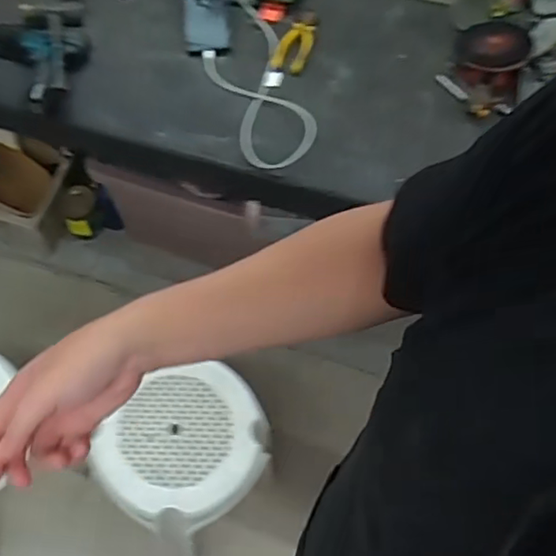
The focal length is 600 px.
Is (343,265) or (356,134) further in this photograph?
(356,134)

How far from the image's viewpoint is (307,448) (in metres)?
1.508

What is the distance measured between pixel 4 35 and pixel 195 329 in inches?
35.18

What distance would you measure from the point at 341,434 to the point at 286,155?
0.797m

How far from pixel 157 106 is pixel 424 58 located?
47.9 centimetres

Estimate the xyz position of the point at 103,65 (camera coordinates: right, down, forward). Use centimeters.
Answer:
(-31.2, -37.0, 105.0)

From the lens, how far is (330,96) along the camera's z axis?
107.3 centimetres

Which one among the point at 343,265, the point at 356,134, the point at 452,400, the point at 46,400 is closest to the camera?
the point at 452,400

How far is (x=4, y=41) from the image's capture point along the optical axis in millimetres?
1092

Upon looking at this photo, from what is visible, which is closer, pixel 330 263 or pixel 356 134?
pixel 330 263

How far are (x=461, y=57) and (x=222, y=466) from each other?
2.677 feet

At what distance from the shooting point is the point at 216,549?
55.51 inches

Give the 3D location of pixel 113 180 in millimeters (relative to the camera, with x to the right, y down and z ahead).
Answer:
(-391, -225, 1380)

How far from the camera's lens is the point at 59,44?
1047 millimetres

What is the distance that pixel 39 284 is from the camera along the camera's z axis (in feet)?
5.358

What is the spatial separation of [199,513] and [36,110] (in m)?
0.757

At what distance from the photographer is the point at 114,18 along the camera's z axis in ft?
3.691

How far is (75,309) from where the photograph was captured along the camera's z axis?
5.438ft

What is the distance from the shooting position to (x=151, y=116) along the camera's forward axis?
40.28 inches

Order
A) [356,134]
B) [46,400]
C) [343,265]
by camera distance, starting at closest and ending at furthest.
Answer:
[46,400], [343,265], [356,134]

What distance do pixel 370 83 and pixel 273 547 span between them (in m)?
1.053

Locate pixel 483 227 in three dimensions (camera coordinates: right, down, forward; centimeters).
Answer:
(9.6, -2.3, 31.2)

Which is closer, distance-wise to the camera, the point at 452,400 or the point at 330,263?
the point at 452,400
